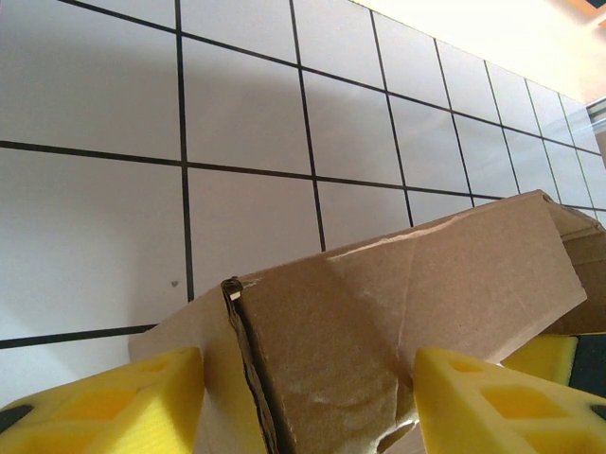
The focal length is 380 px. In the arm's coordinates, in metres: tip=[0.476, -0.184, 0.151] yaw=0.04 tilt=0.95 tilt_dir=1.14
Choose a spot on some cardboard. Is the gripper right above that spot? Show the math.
Cardboard: pixel (310, 340)
Spot straight below the gripper: (306, 365)
Gap right in the image ≈ -0.007 m
Gap up in the image ≈ 0.005 m
Image right, in the arm's axes = (cos(yaw), sin(yaw)) = (cos(0.04), sin(0.04)) = (0.999, 0.040)
Image up, in the arm's axes = (-sin(yaw), cos(yaw)) = (-0.040, 0.999)
Move = gap right * image right + gap up * image up = -0.007 * (0.999, 0.040) + 0.005 * (-0.040, 0.999) = (-0.007, 0.005) m
Goal = tip + move = (0.476, -0.184) + (-0.007, 0.005) = (0.469, -0.179) m
Length of the move = sqrt((-0.007)^2 + 0.005^2) = 0.009 m
Lined up (within 0.02 m)? 0.009 < 0.02, so yes
